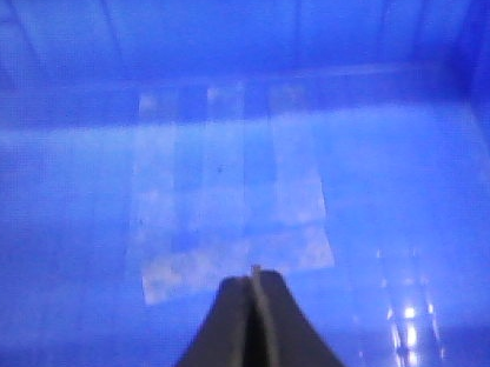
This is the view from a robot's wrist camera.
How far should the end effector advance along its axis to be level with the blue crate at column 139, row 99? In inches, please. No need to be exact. 13
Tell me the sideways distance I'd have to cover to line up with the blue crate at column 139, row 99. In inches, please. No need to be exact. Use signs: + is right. -3
